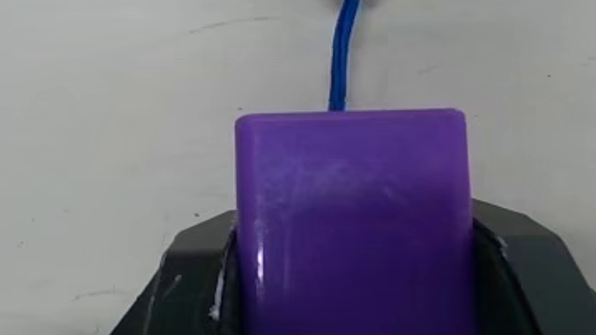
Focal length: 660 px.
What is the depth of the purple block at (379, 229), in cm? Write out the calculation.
True size: about 2.9 cm
Edges: (237, 232), (471, 228)
Size in the image = sqrt((471 - 237)^2 + (232 - 228)^2) = 234 px
Depth = focal length * true size / size in the image = 660 * 2.9 / 234 = 8.2 cm
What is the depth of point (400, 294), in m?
0.078
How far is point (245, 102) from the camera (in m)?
0.114
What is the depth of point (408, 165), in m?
0.083
